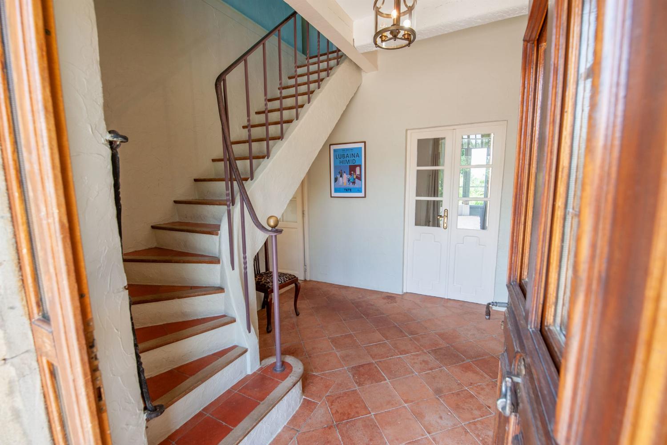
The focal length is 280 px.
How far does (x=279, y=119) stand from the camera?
10.1 feet

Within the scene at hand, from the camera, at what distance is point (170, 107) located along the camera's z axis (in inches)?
106

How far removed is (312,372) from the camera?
2.22m

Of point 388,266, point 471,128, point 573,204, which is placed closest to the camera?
point 573,204

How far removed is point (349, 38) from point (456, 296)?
313 cm

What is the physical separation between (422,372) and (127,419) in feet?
6.38

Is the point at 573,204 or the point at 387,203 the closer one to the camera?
the point at 573,204

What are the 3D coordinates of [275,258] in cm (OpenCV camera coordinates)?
(-37, 23, 180)

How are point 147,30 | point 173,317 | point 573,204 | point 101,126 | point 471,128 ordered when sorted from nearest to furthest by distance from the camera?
point 573,204
point 101,126
point 173,317
point 147,30
point 471,128

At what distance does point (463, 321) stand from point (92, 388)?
3.12 meters

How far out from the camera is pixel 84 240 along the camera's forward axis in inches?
33.5

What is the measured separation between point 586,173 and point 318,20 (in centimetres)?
261

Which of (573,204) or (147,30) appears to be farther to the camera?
(147,30)

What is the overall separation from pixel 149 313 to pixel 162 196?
129cm

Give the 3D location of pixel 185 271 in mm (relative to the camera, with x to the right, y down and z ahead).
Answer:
(-1104, 366, 2090)

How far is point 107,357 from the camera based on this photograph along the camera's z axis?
3.12ft

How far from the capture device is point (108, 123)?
2.23 metres

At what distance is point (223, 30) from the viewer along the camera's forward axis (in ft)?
10.4

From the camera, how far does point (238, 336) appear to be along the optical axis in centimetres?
192

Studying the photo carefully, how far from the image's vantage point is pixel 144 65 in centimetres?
248

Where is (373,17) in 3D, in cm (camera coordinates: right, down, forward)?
(38, -193, 264)

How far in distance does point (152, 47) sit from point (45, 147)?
254 centimetres
